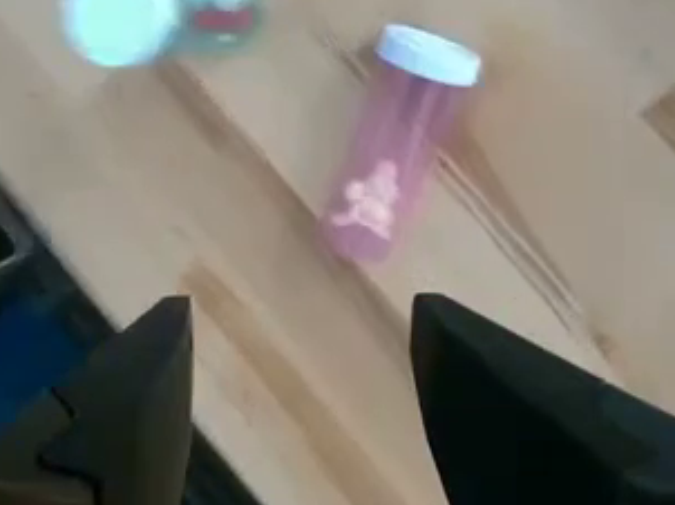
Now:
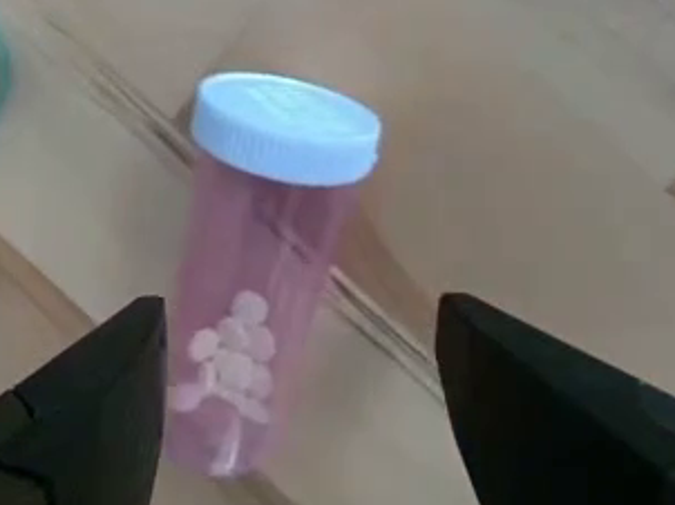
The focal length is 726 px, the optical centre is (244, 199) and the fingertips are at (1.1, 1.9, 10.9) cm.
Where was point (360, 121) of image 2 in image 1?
[470, 56]
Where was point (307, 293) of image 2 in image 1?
[422, 164]
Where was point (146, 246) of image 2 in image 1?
[326, 131]
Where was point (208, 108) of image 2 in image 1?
[387, 36]
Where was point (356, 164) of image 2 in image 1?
[466, 76]
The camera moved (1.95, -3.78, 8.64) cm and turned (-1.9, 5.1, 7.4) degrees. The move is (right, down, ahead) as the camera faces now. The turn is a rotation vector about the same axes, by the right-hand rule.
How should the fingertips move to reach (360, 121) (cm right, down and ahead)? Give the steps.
Match in image 1: (470, 56)
Lens distortion: small
Corrected for the turn = (470, 56) rotated by (1.9, -5.1, -7.4) degrees = (381, 11)
Parallax in y = 11 - 121 = -110 px
Pixels from centre = 11 - 199 = -188 px
Depth = (focal length * move down - pixels from centre * move ahead) / parallax = (726 * (-3.78) - (-188) * 8.64) / (-110) = (-2744.28 - (-1624.32)) / (-110) = -1119.96 / (-110) = 10.2 cm
Right of the camera = (x - centre x) * depth / focal length = (360 - 244) * 10.2 / 726 = 1.6 cm
Down from the camera = (y - centre y) * depth / focal length = (121 - 199) * 10.2 / 726 = -1.1 cm
Offset = (right, down, depth) - fingertips = (1.6, -1.1, 10.2) - (1.1, 1.9, 10.9) = (0.5, -3.0, -0.7) cm
If I closed now, would that point be between the fingertips? no
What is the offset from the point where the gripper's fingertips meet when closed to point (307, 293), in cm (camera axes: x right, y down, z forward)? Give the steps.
Match in image 1: (422, 164)
Lens distortion: small
Corrected for the turn = (422, 164) rotated by (1.9, -5.1, -7.4) degrees = (348, 122)
Parallax in y = 122 - 293 = -171 px
Pixels from centre = 122 - 199 = -77 px
Depth = (focal length * move down - pixels from centre * move ahead) / parallax = (726 * (-3.78) - (-77) * 8.64) / (-171) = (-2744.28 - (-665.28)) / (-171) = -2079 / (-171) = 12.2 cm
Right of the camera = (x - centre x) * depth / focal length = (307 - 244) * 12.2 / 726 = 1.1 cm
Down from the camera = (y - centre y) * depth / focal length = (293 - 199) * 12.2 / 726 = 1.6 cm
Offset = (right, down, depth) - fingertips = (1.1, 1.6, 12.2) - (1.1, 1.9, 10.9) = (0.0, -0.3, 1.3) cm
If I closed now, would that point be between the fingertips? maybe
